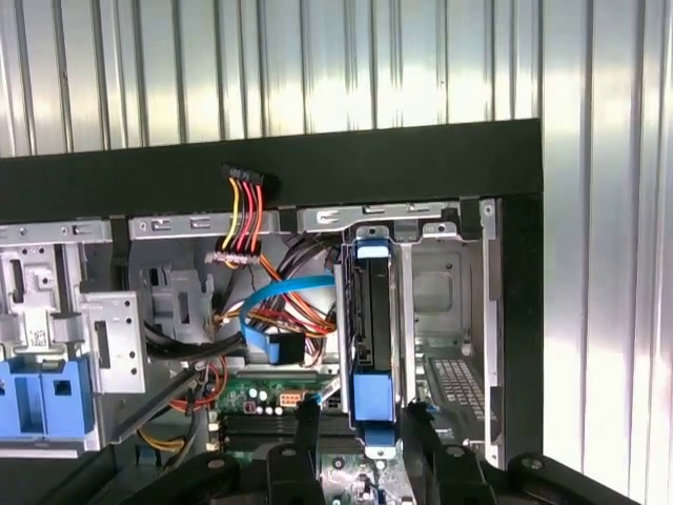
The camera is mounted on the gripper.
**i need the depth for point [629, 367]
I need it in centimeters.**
Around 36.6 centimeters.

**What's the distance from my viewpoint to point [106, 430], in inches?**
Around 10.1 inches.

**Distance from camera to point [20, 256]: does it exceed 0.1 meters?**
Yep.

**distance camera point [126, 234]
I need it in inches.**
Around 8.9 inches.

